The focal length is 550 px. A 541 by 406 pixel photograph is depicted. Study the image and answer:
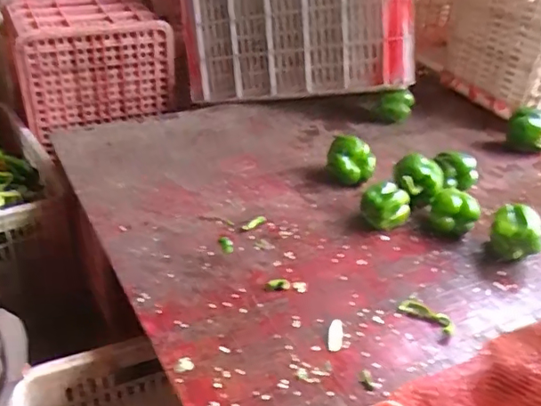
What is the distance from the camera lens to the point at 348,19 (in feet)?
3.793

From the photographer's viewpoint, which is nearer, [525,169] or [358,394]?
[358,394]

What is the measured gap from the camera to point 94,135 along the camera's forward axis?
1186 mm

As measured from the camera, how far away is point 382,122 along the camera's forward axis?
1231 millimetres

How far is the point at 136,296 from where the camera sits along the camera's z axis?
0.710 meters

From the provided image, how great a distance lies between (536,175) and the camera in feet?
3.495

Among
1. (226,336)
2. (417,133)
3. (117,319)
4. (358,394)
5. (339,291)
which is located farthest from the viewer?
(417,133)

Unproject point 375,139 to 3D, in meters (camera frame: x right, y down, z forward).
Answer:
(0.234, -0.141, 1.253)

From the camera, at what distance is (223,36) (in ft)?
4.162

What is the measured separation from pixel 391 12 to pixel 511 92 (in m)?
0.304

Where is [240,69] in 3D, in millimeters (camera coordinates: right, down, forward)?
(-71, -313, 1299)

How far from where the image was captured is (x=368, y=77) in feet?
4.074

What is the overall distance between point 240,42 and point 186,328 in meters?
0.763

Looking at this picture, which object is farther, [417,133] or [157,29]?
[157,29]

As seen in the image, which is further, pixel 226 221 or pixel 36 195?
pixel 36 195

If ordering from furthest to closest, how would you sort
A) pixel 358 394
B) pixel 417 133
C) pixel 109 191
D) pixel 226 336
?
pixel 417 133, pixel 109 191, pixel 226 336, pixel 358 394

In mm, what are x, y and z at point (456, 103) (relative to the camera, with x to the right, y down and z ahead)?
(482, -257, 1483)

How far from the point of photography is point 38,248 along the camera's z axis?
1002 mm

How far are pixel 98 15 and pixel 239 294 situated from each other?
0.989 meters

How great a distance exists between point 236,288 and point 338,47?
70.9 cm

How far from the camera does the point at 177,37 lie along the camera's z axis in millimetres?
1295

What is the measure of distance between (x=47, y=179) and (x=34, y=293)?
0.300m

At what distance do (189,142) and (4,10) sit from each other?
2.520 feet
